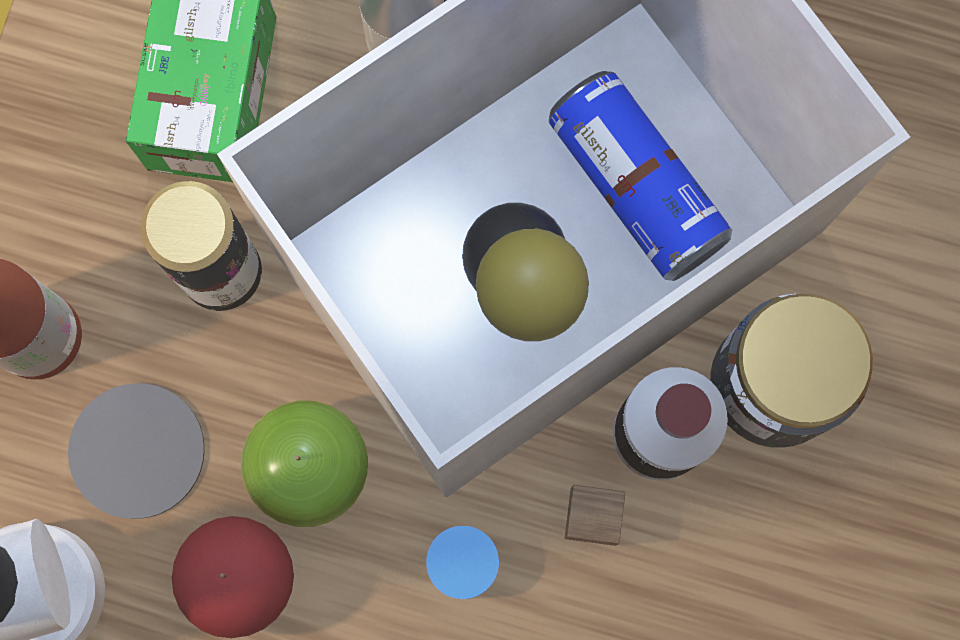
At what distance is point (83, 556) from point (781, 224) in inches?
18.46

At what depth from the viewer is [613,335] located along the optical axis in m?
0.831

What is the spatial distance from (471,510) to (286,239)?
271 mm

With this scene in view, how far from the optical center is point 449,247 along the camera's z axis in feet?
3.480

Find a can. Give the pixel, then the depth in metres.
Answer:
(201, 245), 0.927 metres

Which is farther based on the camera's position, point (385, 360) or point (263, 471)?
point (385, 360)

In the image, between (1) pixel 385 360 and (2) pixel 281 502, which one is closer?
(2) pixel 281 502

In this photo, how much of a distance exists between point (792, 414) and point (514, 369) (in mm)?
191

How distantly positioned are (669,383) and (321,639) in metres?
0.276

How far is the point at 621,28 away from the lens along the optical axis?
3.565ft

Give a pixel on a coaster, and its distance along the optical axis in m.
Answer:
[136,451], 1.036 m

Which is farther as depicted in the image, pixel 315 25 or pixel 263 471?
pixel 315 25

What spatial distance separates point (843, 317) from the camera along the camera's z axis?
0.952 metres

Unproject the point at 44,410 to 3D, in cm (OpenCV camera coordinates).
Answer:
(-27.9, 5.8, 104.5)

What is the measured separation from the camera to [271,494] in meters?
0.973

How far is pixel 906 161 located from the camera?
1.074 m

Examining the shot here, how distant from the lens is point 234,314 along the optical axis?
105.6cm

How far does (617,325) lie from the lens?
105.2cm

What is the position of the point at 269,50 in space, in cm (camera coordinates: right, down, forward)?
(-13.9, -17.8, 107.9)
